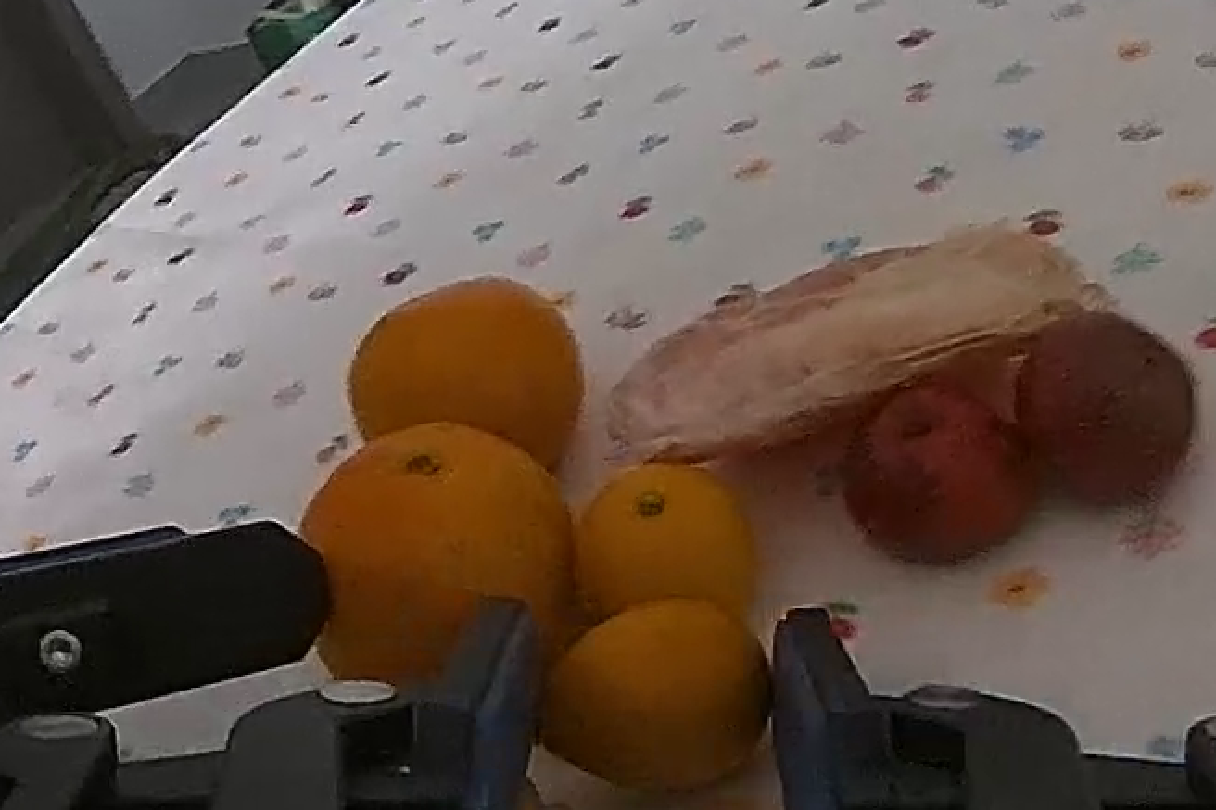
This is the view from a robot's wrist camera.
**Question:** Whats the length of the peeled pomelo segment at column 764, row 371
Use a full sentence.
**Answer:** The real-world length of the peeled pomelo segment at column 764, row 371 comes to approximately 70 millimetres.

**Question:** How far do you reckon the peeled pomelo segment at column 764, row 371 is from the small orange fruit at column 486, row 354? Use a full sentence.
**Answer:** The vector from the peeled pomelo segment at column 764, row 371 to the small orange fruit at column 486, row 354 has a length of 46 millimetres.

